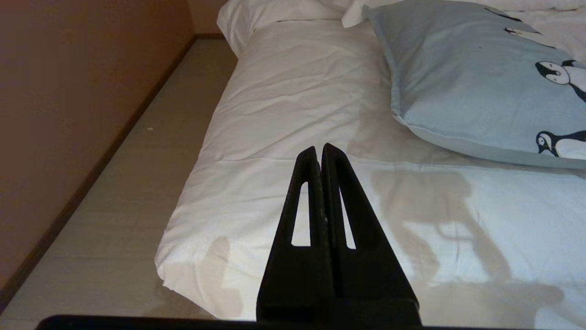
Q1. Give me the depth of pixel <562, 156>. Answer in inches. Tell me briefly.
A1. Looks like 15.9 in.

Q2. Quick one: depth of the plain reddish-brown wall at <68, 114>? Answer in inches. Tell me briefly.
A2. It's about 45.0 in away.

Q3. Can you tell me which is farther away, pixel <452, 20> or pixel <461, 106>? Tell me briefly.
A3. Pixel <452, 20> sits farther back.

Q4. Pixel <347, 103>: less than 36 in from camera?
A4. yes

